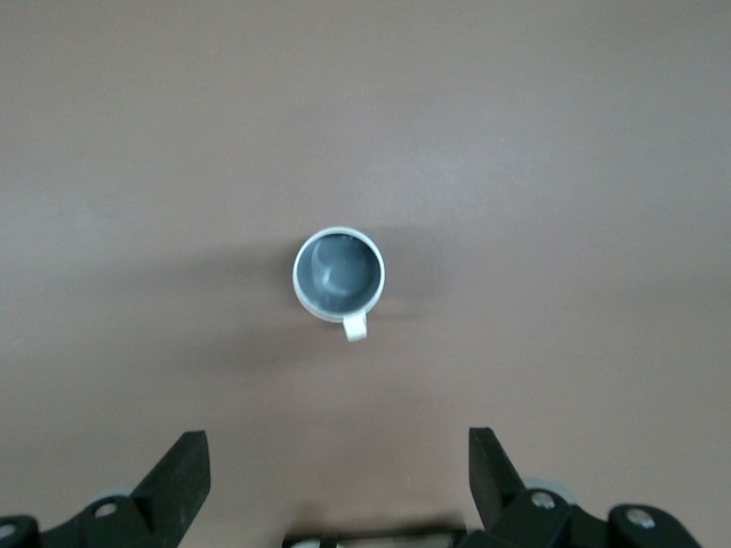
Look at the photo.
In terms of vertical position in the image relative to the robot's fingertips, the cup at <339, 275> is further up.
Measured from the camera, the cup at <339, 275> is 48.4cm away.
